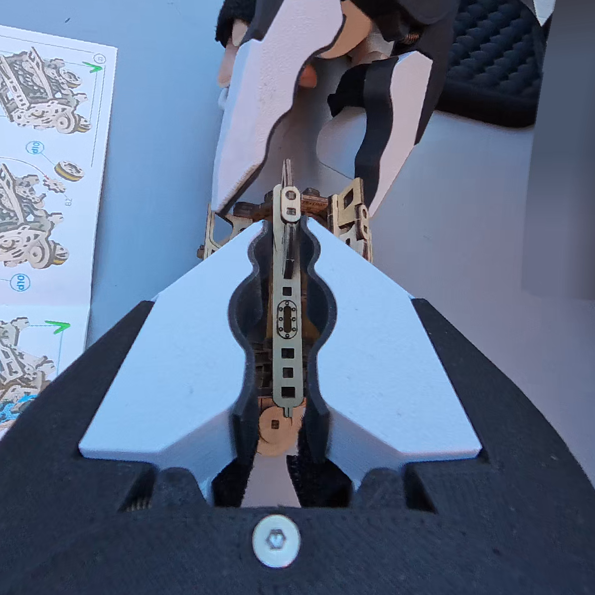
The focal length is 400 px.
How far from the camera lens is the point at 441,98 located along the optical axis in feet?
0.913

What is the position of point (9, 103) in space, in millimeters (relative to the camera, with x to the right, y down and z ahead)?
(-147, -100, 195)

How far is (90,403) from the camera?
0.073m

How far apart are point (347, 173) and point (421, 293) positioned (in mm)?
91

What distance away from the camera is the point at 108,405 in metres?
0.073

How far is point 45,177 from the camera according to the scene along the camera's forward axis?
0.191 m

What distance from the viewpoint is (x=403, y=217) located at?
0.851 ft

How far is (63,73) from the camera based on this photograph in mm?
207

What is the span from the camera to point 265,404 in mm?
160

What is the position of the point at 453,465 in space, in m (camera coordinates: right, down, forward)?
(0.024, 0.025, 0.066)

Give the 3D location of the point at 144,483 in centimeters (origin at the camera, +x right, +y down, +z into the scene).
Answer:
(-2.3, 2.8, 6.4)

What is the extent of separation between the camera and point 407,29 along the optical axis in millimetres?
169

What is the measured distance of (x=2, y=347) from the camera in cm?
17.2

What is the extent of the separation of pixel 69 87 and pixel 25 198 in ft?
0.231

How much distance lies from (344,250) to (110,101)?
0.181 meters

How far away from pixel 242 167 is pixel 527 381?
22.5 centimetres

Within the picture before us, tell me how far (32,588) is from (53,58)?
24.9cm
